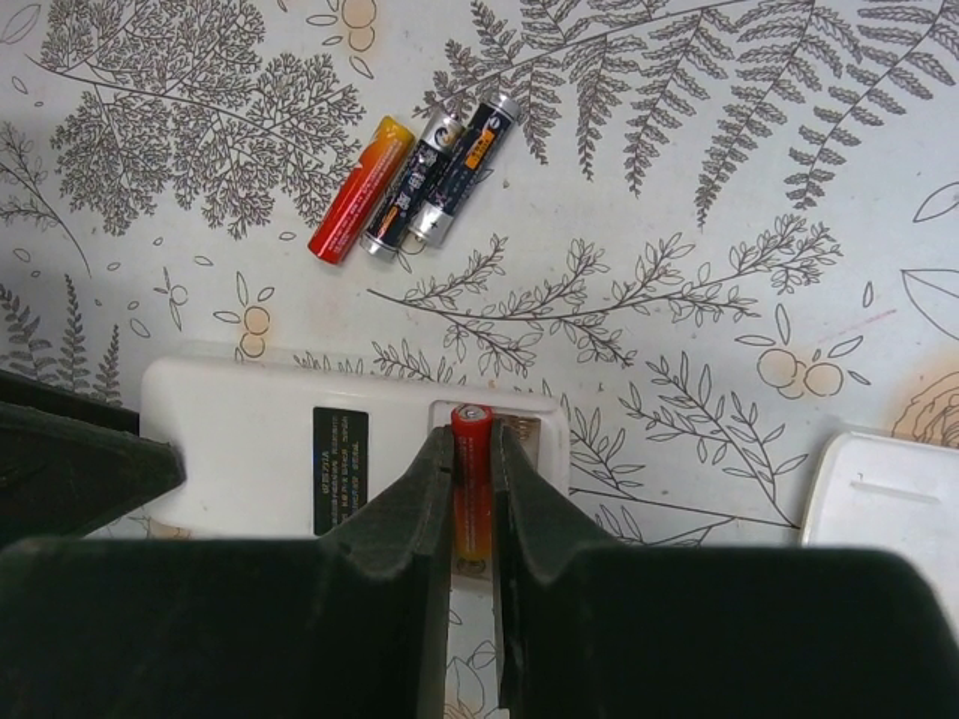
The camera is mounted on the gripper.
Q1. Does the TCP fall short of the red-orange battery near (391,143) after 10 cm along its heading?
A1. nope

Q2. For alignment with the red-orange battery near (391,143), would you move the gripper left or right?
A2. left

